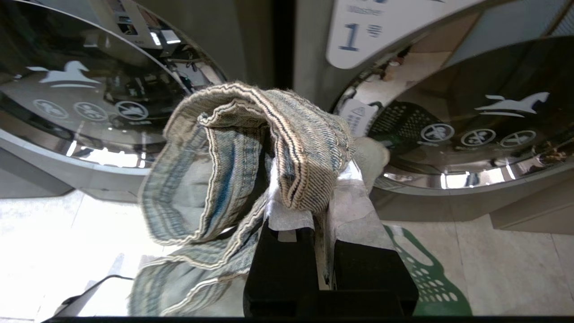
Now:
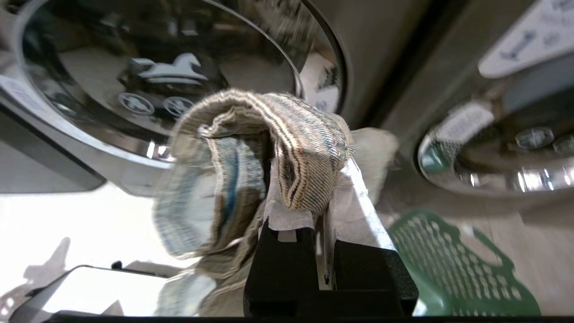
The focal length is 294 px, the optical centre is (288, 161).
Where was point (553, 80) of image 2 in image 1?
[408, 70]
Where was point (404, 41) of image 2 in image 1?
[263, 39]
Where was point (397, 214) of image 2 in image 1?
hidden
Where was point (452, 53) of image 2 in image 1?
[303, 47]
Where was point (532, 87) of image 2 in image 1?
[393, 78]
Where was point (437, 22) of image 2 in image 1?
[286, 18]
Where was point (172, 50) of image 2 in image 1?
[54, 56]
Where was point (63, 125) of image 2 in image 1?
out of view
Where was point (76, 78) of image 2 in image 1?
out of view
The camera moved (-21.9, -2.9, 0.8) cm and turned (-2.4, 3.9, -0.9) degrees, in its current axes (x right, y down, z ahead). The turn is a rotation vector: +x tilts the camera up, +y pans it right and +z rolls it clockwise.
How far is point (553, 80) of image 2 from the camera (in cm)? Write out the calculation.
Same point in image 1: (408, 70)
Lens distortion: small
Corrected for the turn = (408, 70) rotated by (2.4, -3.9, 0.9) degrees = (388, 61)
Shift in x = 388 - 553 = -165 px
Pixels from centre = 388 - 288 = 100 px
Depth = (focal length * move right - pixels from centre * move ahead) / shift = (294 * (-21.9) - 100 * 0.8) / (-165) = (-6438.6 - 80) / (-165) = -6518.6 / (-165) = 39.5 cm
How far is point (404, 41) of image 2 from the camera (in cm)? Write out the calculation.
Same point in image 1: (263, 39)
Lens distortion: small
Corrected for the turn = (263, 39) rotated by (2.4, -3.9, 0.9) degrees = (244, 23)
Shift in x = 244 - 404 = -160 px
Pixels from centre = 244 - 288 = -44 px
Depth = (focal length * move right - pixels from centre * move ahead) / shift = (294 * (-21.9) - (-44) * 0.8) / (-160) = (-6438.6 - (-35.2)) / (-160) = -6403.4 / (-160) = 40.0 cm
